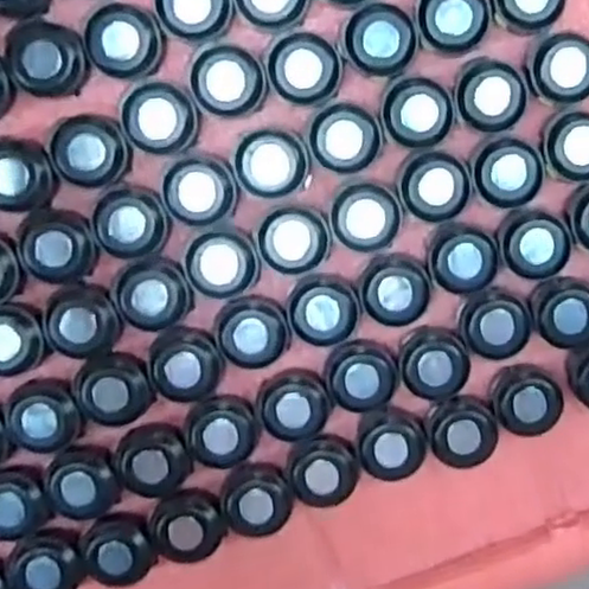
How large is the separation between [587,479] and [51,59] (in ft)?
0.919

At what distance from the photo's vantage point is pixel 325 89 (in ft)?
1.039

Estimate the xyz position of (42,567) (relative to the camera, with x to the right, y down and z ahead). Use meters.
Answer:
(-0.102, 0.112, 0.363)

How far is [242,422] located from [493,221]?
0.133 m

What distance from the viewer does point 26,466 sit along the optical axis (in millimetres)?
359

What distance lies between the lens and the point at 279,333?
33.6 centimetres

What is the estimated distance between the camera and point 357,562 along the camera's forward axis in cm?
36.4

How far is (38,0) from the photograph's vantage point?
1.080ft

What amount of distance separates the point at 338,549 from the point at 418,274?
12.8 cm

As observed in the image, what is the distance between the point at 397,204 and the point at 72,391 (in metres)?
0.152

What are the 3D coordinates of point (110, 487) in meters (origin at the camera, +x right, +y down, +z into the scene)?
(-0.074, 0.079, 0.355)

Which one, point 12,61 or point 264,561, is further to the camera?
point 264,561

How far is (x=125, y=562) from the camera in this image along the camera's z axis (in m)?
0.357

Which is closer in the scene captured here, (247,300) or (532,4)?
(532,4)

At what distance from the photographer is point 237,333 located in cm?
33.7

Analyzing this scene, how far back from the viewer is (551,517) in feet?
1.155

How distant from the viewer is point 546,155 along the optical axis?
0.316 m

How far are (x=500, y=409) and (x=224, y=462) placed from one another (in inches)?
4.59

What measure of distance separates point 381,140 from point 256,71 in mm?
56

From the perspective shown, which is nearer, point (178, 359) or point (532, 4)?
point (532, 4)

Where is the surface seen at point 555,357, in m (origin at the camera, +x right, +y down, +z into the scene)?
(0.111, 0.027, 0.338)
